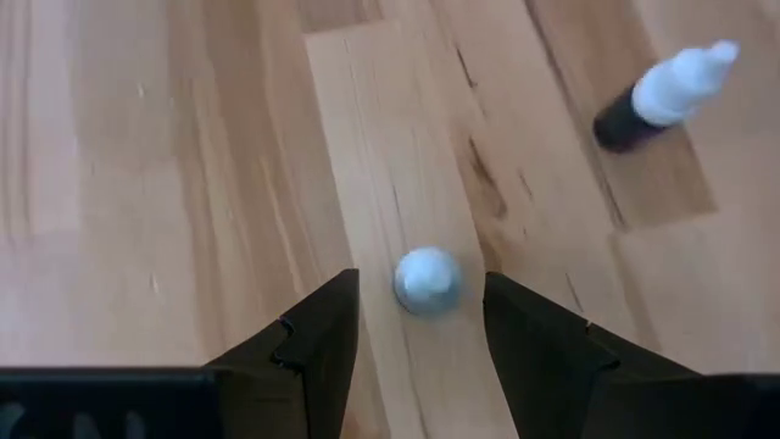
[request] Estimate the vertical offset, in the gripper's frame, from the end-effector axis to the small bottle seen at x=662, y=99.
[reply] up by 2.0 in
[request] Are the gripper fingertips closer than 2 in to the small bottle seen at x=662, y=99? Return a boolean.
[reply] false
